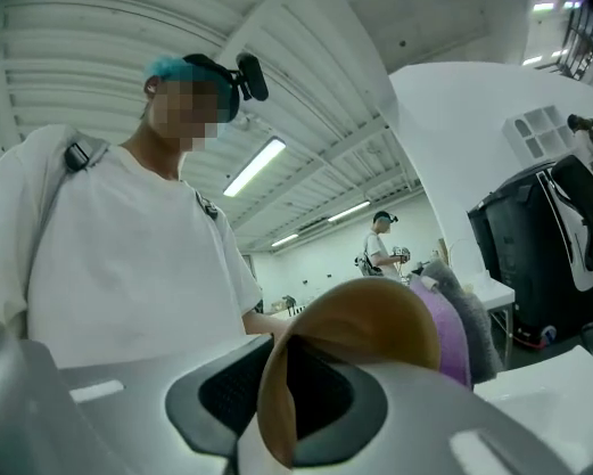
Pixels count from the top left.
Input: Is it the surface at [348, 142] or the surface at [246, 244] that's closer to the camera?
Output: That's the surface at [348, 142].
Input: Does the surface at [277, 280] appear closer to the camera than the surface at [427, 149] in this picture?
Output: Nope
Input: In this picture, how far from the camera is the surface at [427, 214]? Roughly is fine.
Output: Looks like 3.7 m.
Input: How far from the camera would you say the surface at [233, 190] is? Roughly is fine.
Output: Roughly 2.4 m from the viewpoint.
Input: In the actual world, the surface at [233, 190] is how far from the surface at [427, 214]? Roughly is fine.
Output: Estimated: 4.3 m.
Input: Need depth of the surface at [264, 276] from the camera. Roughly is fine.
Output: Approximately 5.4 m.
